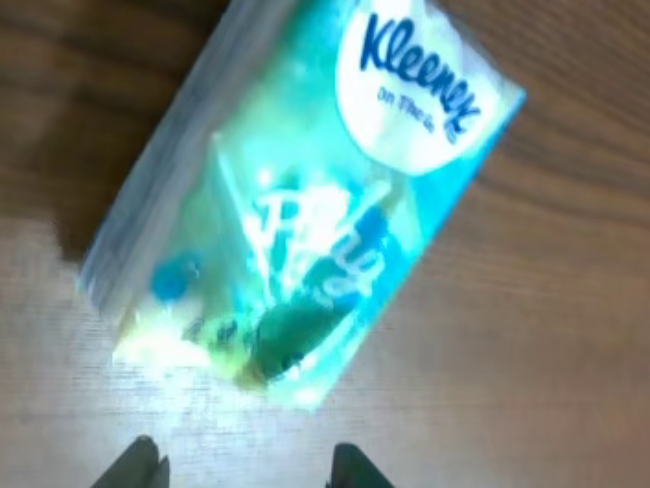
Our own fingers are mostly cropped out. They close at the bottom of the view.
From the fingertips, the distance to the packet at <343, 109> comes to 6 cm.
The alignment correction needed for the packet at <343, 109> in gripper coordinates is 2 cm to the right and 5 cm up.
